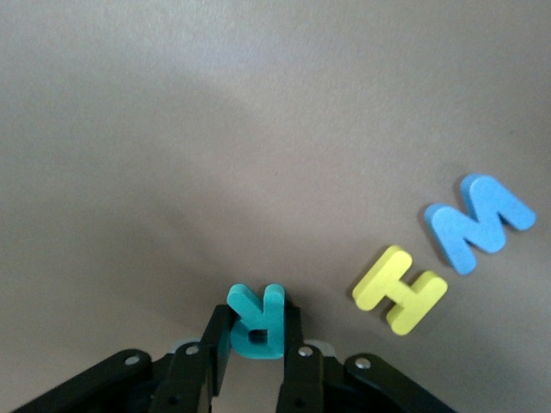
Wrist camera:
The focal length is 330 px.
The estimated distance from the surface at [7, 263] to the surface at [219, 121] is 120 mm.
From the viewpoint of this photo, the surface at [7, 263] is 154 mm away.
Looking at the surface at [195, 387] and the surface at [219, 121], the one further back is the surface at [219, 121].
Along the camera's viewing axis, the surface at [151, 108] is 139 mm out.
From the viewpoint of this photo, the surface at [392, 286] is 145 mm away.
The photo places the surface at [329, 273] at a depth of 151 mm.
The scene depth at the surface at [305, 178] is 143 mm.
